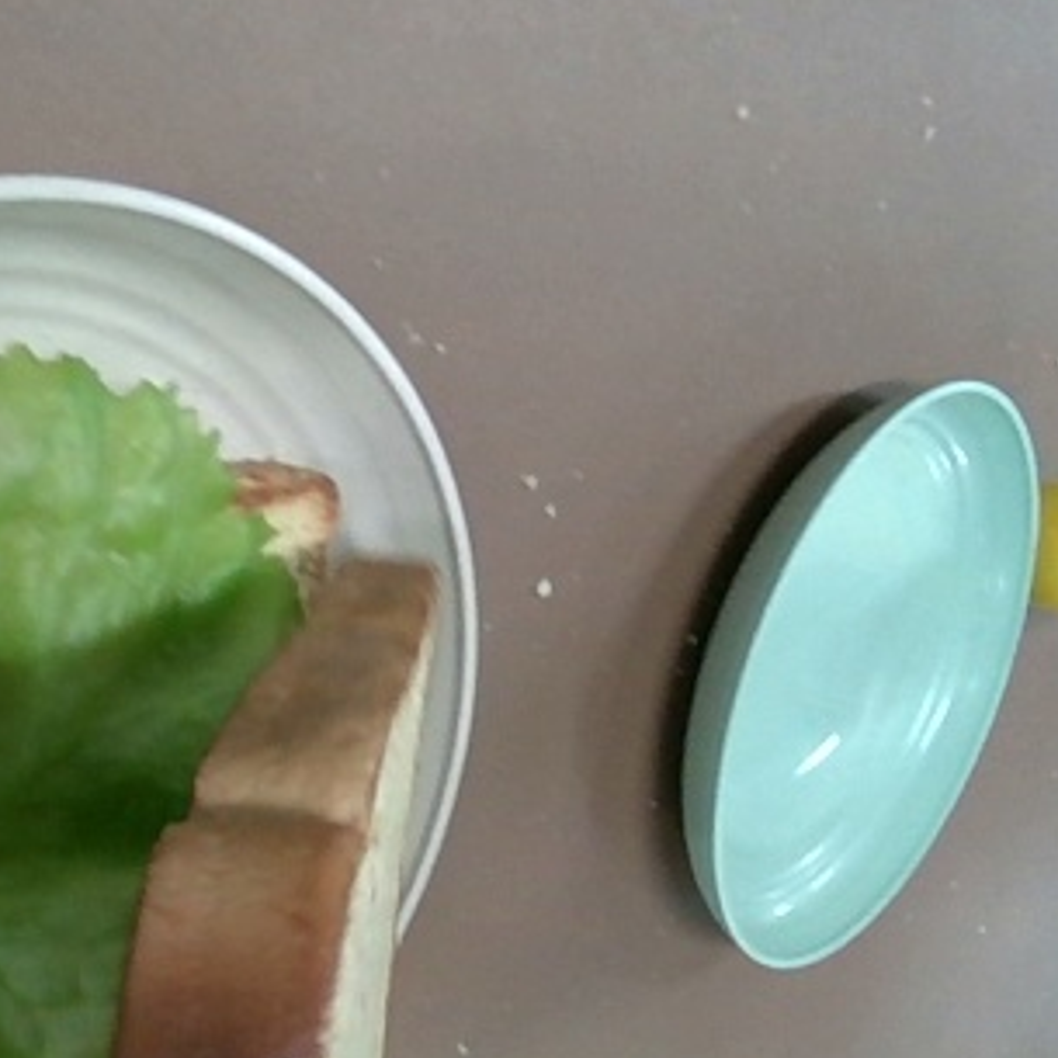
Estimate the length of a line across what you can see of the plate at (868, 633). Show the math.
Real span ≈ 19.3 cm
Opposite edges: (749, 950), (962, 382)
Span in the image = √((962 - 749)² + (950 - 382)²) = 607 px
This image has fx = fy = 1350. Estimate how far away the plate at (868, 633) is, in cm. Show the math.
Depth = focal length · real span / span in the image = 1350 · 19.3 / 607 = 42.9 cm
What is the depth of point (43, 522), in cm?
19.4
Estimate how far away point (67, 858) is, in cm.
20.7
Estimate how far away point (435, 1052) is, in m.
0.37
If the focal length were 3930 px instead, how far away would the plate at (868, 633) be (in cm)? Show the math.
Depth = focal length · real span / span in the image = 3930 · 19.3 / 607 = 125.0 cm
